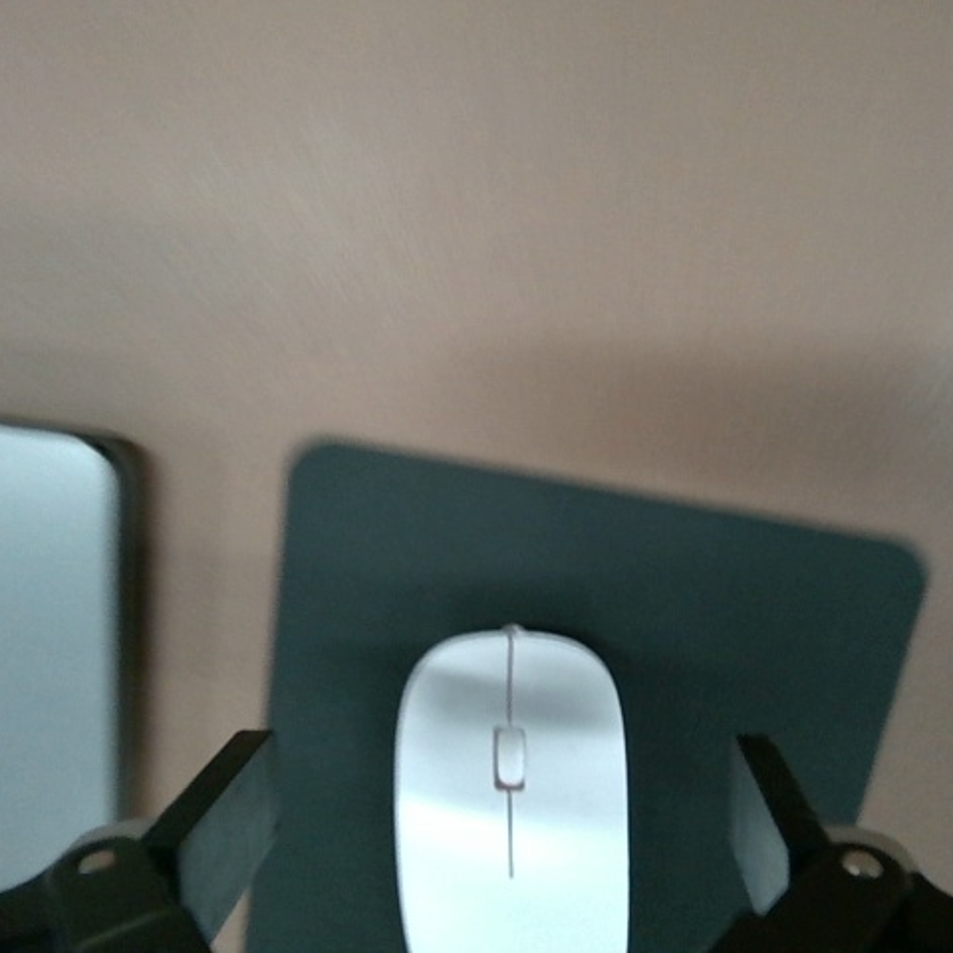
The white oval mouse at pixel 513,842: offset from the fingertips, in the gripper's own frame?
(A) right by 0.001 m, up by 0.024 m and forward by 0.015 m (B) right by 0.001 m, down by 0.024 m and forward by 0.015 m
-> (B) right by 0.001 m, down by 0.024 m and forward by 0.015 m
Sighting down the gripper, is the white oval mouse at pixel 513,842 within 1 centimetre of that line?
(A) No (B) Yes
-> (A) No
